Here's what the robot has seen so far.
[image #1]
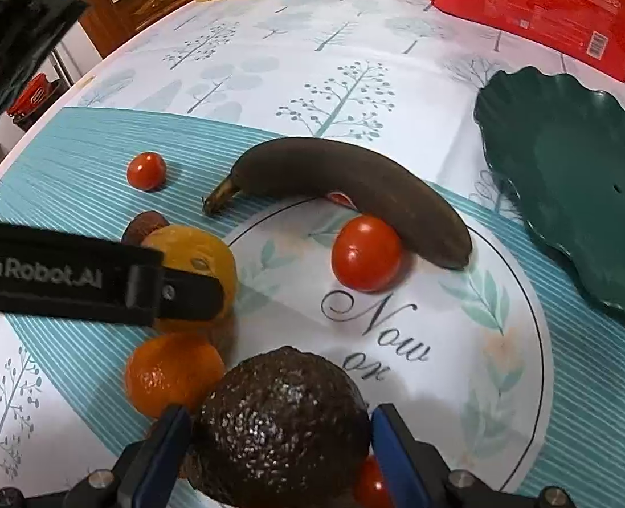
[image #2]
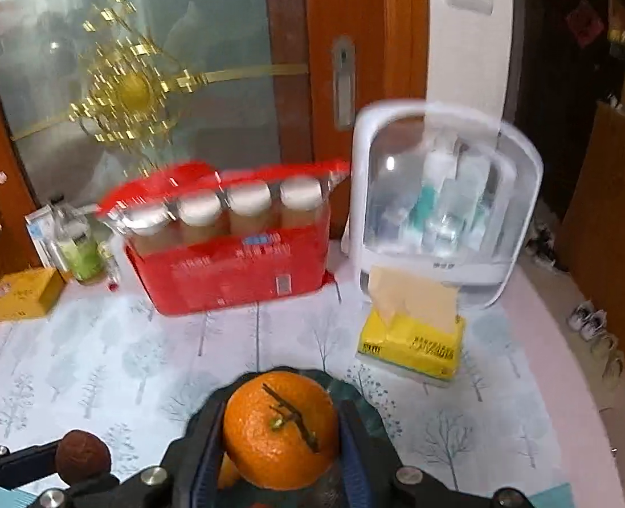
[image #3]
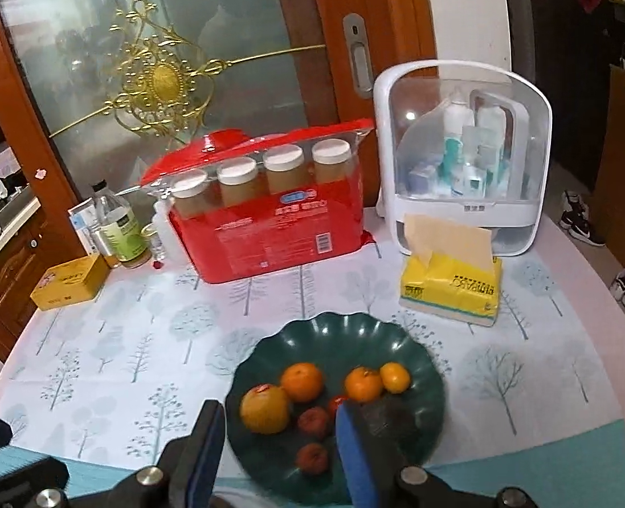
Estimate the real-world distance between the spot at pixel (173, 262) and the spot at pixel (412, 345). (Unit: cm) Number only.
47.7
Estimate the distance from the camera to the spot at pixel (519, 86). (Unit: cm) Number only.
39.2
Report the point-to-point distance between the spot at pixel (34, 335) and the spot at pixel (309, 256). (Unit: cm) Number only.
59.6
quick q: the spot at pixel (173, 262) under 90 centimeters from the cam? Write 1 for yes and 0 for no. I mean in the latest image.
1
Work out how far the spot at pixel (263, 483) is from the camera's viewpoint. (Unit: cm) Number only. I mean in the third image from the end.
8.8
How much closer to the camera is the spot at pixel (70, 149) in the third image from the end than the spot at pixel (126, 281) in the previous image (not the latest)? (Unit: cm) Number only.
28.7
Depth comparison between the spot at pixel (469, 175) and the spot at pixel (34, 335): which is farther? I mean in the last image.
spot at pixel (34, 335)
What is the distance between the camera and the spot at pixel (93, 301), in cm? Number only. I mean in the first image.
7.0
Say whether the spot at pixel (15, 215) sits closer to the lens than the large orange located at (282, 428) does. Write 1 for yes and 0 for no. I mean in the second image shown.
0
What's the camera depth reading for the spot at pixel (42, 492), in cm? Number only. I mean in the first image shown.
12.8
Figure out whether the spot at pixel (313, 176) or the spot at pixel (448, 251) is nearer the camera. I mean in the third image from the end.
spot at pixel (448, 251)
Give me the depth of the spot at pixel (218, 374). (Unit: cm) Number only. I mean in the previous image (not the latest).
43.9
